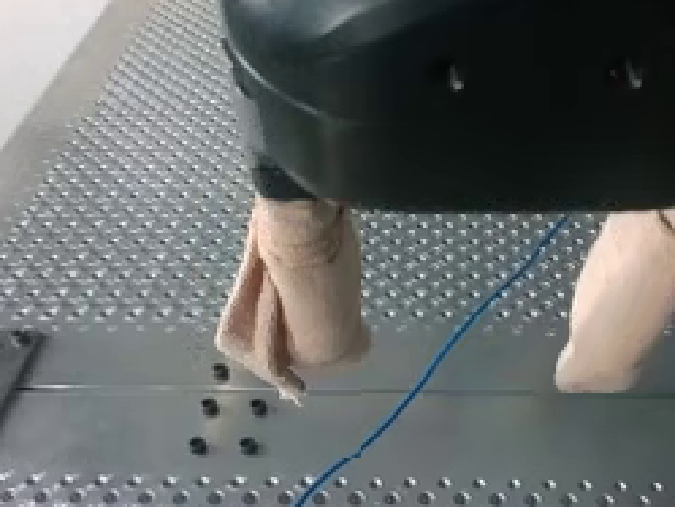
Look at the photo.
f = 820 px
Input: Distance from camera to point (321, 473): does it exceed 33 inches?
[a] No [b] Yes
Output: [a] No
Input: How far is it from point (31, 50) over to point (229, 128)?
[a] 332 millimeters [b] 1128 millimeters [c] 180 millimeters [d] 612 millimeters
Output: [b] 1128 millimeters
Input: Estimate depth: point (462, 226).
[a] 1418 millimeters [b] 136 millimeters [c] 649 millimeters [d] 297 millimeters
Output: [c] 649 millimeters
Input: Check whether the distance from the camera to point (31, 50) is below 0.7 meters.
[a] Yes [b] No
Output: [b] No
